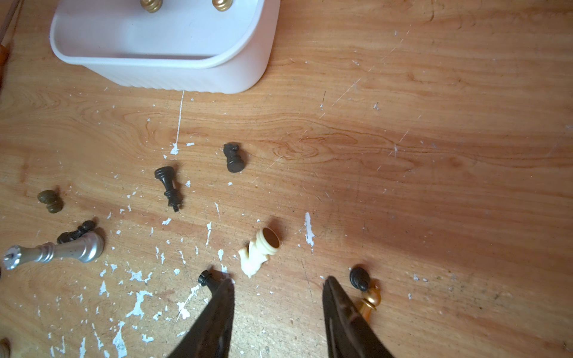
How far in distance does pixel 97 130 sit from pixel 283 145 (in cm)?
26.0

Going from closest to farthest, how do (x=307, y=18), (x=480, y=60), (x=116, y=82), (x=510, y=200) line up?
(x=510, y=200), (x=480, y=60), (x=307, y=18), (x=116, y=82)

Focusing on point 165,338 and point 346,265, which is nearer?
point 346,265

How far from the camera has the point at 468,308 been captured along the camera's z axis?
0.501ft

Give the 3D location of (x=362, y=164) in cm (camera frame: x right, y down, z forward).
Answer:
(7.7, -0.9, 18.9)

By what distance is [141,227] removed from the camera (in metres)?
0.228

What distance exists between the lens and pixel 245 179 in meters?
0.211

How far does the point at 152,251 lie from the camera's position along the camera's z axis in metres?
0.219

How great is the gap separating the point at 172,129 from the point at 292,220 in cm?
17.8

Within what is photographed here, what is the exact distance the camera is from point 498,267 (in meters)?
0.153

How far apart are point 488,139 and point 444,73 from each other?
0.067 metres

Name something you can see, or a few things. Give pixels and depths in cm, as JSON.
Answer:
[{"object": "counter", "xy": [434, 155], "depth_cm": 17.7}]

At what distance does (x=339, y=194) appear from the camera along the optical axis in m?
0.188

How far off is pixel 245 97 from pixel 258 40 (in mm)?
61

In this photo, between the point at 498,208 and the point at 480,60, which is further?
the point at 480,60

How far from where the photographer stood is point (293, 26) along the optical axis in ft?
0.762

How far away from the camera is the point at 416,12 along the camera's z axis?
20.4 centimetres

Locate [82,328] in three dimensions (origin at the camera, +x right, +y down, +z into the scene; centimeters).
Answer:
(-21.7, 15.8, 22.1)
